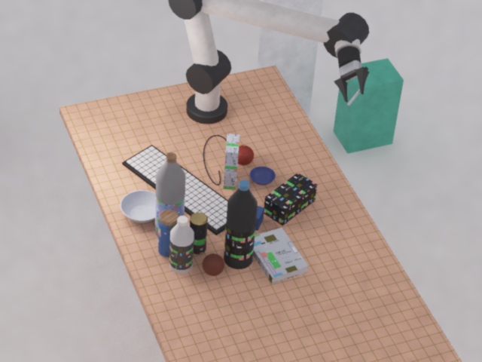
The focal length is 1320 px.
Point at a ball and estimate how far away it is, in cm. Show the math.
Position in the image: (213, 265)
Edge pixels: (202, 264), (224, 264)
Size in pixels = 224 - 202 = 22 px
Actual size ≈ 6.2 cm
Depth = focal length × actual size / size in pixels = 1320 × 6.2 / 22 = 372.0 cm
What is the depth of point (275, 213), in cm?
407.9
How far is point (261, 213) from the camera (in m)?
4.051
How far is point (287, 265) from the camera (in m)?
3.931
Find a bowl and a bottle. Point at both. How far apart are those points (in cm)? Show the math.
Bowl: at (139, 206), depth ≈ 411.0 cm
Bottle: at (181, 246), depth ≈ 383.9 cm
Offset in the image plane ≈ 18.3 cm
Depth offset = 411.0 - 383.9 = 27.1 cm
Distance = √(offset in the image plane² + depth offset²) = √(18.3² + 27.1²) = 32.7 cm
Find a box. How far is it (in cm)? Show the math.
Position in the image: (290, 198)
Edge pixels: (267, 216), (312, 181)
Size in pixels = √((312 - 267)² + (216 - 181)²) = 57 px
Actual size ≈ 17.9 cm
Depth = focal length × actual size / size in pixels = 1320 × 17.9 / 57 = 414.5 cm
